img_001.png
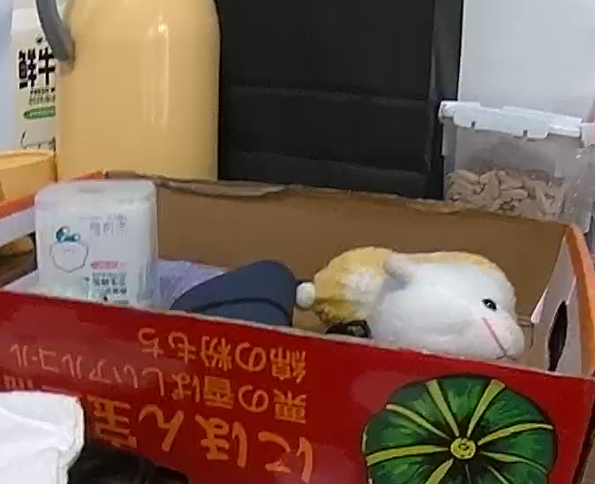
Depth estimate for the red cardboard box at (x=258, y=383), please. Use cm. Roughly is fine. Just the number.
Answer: 20
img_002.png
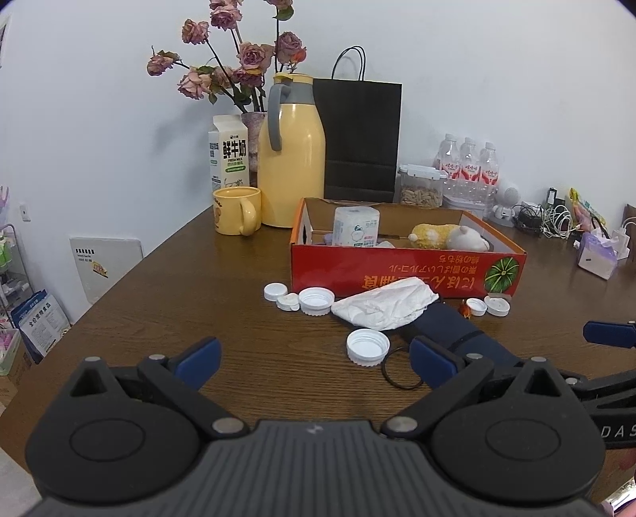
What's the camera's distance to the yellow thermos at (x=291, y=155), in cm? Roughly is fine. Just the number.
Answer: 53
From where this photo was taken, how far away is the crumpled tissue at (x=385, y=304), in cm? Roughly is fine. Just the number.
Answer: 31
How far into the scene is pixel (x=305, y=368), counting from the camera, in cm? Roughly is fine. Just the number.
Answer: 27
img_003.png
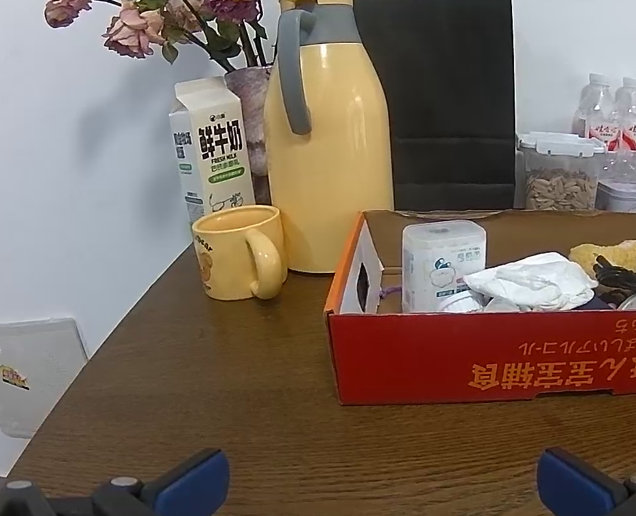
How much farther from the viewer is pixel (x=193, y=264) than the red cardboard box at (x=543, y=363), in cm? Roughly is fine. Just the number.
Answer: 35
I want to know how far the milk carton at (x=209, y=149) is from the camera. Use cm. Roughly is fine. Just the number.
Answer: 58
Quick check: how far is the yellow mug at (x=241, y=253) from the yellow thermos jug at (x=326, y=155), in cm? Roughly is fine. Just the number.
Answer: 13
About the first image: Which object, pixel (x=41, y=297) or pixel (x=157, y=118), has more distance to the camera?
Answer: pixel (x=157, y=118)
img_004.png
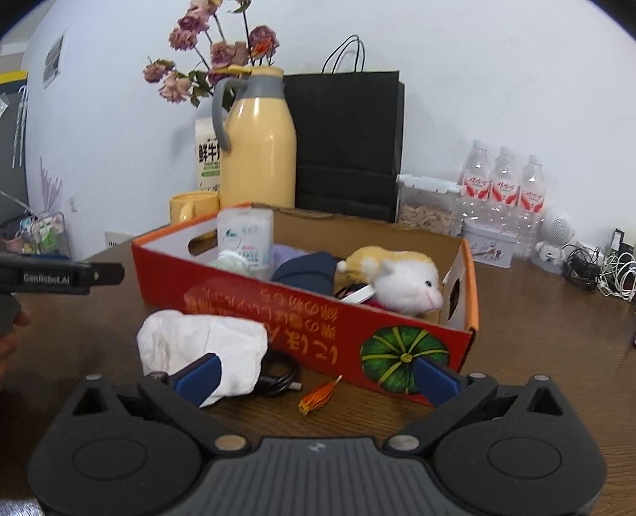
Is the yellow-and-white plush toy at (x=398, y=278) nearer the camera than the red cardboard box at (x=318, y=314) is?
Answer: No
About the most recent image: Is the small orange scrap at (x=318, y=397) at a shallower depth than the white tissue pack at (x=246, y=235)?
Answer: Yes
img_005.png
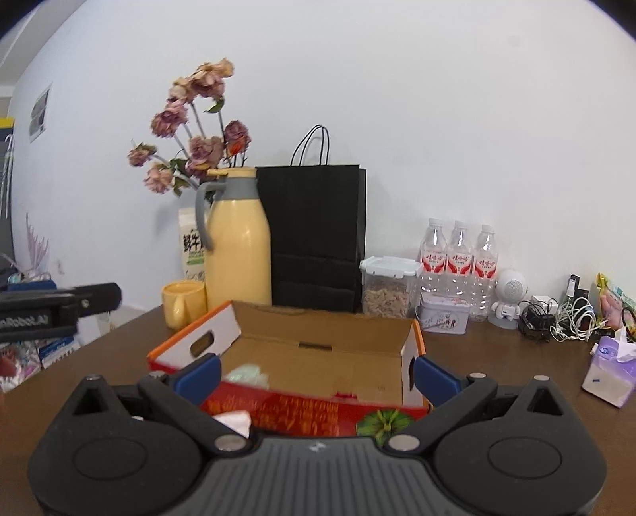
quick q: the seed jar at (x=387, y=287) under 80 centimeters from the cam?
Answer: Yes
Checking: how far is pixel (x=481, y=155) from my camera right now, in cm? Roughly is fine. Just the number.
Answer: 57
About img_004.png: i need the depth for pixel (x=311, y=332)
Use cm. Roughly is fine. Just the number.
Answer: 21
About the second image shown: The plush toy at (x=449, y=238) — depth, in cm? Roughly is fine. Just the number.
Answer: 43
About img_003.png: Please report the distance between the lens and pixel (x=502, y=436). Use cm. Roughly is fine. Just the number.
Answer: 26
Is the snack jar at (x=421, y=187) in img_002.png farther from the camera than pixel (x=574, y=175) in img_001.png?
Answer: Yes
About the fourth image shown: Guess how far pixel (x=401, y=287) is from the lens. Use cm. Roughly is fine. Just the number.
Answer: 24
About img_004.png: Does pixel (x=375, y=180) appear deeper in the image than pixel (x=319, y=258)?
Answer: Yes
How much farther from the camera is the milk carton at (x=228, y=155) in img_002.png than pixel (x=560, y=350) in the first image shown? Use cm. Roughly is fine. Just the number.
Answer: 35
